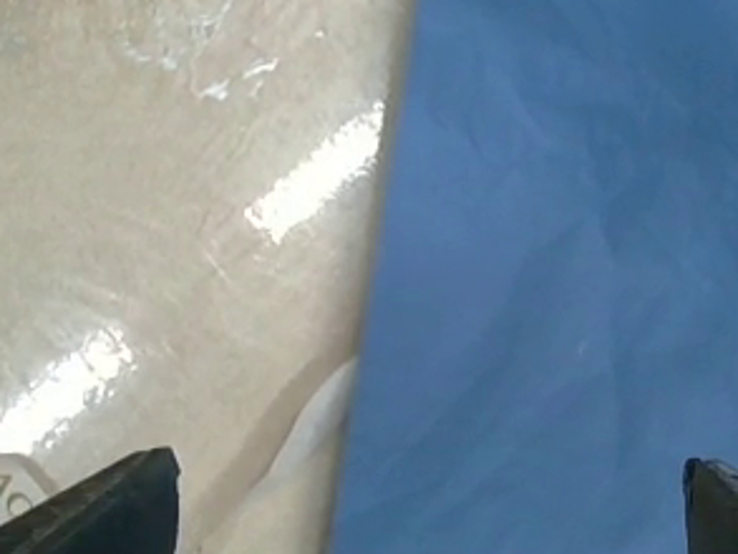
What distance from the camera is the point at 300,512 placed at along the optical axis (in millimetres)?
332

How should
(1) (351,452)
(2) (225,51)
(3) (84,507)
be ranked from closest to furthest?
(3) (84,507)
(1) (351,452)
(2) (225,51)

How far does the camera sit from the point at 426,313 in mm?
323

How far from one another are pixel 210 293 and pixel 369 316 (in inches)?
2.14

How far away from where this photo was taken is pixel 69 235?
33.3 centimetres

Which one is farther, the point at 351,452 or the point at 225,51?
the point at 225,51

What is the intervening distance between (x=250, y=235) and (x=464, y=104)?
84mm

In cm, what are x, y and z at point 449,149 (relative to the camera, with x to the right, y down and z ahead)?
(2.7, -4.2, 32.8)

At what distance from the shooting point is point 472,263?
324 mm

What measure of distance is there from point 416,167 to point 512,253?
0.043 metres

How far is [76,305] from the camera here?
1.086 ft

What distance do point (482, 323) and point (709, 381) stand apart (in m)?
0.087

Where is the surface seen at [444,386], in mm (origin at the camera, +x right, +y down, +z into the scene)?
(25, 36, 320)

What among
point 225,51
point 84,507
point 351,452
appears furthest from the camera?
point 225,51

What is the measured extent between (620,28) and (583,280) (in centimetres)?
9.3

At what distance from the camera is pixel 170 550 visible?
0.484ft

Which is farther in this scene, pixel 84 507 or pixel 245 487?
pixel 245 487

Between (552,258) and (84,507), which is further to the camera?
(552,258)

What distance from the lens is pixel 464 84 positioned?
1.081ft

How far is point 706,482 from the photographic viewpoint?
5.17 inches

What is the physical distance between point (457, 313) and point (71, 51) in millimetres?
153

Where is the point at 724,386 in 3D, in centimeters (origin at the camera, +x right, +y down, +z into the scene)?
(12.7, 3.9, 33.9)

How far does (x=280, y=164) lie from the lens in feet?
1.121
